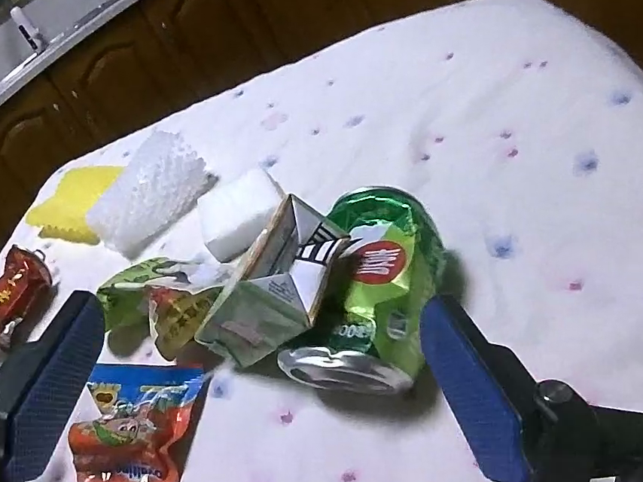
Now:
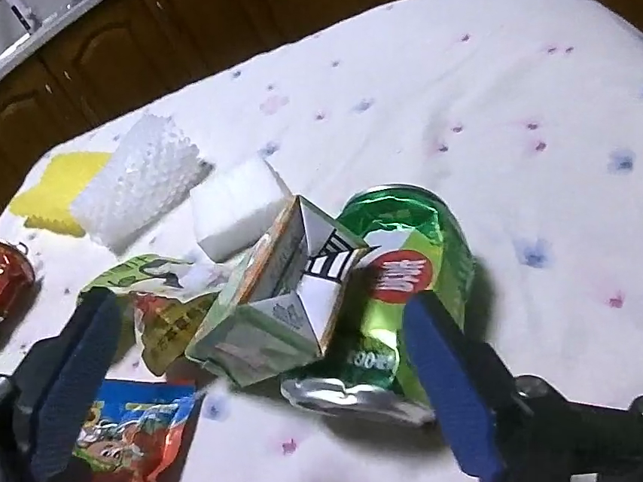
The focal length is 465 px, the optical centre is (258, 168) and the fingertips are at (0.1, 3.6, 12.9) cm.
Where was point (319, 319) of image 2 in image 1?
[308, 295]
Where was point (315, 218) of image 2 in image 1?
[306, 213]
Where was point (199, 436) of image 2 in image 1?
[207, 413]
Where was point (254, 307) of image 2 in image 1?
[253, 283]
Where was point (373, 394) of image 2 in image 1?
[355, 358]
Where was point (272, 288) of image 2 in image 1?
[267, 270]
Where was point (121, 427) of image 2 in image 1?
[136, 406]
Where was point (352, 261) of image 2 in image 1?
[337, 249]
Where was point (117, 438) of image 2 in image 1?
[132, 415]
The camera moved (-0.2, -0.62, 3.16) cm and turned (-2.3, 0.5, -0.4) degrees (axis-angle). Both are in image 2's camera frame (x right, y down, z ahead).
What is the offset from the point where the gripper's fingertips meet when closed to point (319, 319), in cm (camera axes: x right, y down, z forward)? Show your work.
Same point in image 1: (308, 295)
Lens distortion: small
With the camera's turn undone = (308, 295) rotated by (2.3, -0.5, 0.4) degrees = (303, 275)
Shift in y = 275 - 319 = -44 px
Pixels from centre = 275 - 168 = 107 px
Depth = (focal length * move down - pixels from centre * move ahead) / shift = (465 * (-0.62) - 107 * 3.16) / (-44) = (-288.3 - 338.12) / (-44) = -626.42 / (-44) = 14.2 cm
Right of the camera: about 2.0 cm
Down from the camera: about 4.8 cm
Offset = (right, down, depth) - fingertips = (2.0, 4.8, 14.2) - (0.1, 3.6, 12.9) = (1.9, 1.2, 1.3) cm
Between the fingers? maybe
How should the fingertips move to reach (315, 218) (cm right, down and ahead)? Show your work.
Same point in image 1: (306, 213)
Lens distortion: small
With the camera's turn undone = (306, 213) rotated by (2.3, -0.5, 0.4) degrees = (302, 195)
Shift in y = 195 - 218 = -23 px
Pixels from centre = 195 - 168 = 27 px
Depth = (focal length * move down - pixels from centre * move ahead) / shift = (465 * (-0.62) - 27 * 3.16) / (-23) = (-288.3 - 85.32) / (-23) = -373.62 / (-23) = 16.2 cm
Right of the camera = (x - centre x) * depth / focal length = (315 - 258) * 16.2 / 465 = 2.0 cm
Down from the camera = (y - centre y) * depth / focal length = (218 - 168) * 16.2 / 465 = 1.7 cm
Offset = (right, down, depth) - fingertips = (2.0, 1.7, 16.2) - (0.1, 3.6, 12.9) = (1.9, -1.9, 3.3) cm
Between the fingers? no
